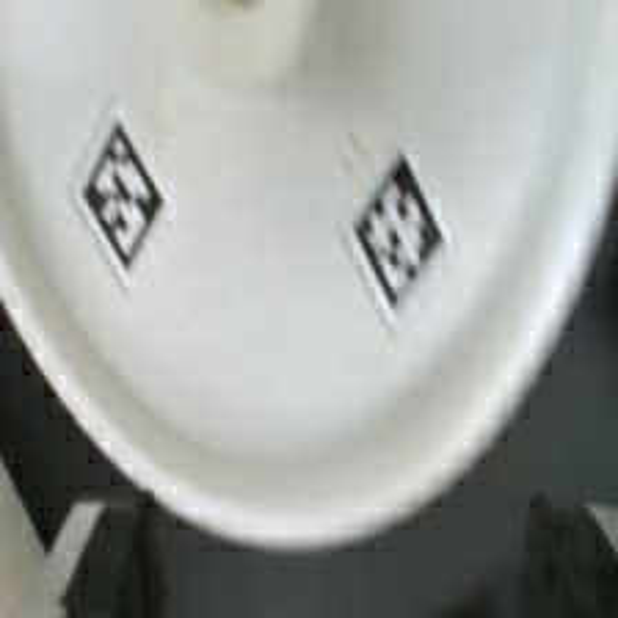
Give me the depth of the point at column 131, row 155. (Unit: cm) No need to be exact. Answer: approx. 14 cm
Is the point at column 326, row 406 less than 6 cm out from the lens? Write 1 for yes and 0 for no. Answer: 0
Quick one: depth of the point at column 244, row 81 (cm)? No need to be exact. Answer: approx. 13 cm
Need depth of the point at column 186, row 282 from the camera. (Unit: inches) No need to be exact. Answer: approx. 6 in
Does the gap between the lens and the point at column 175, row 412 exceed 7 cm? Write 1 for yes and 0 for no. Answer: 1
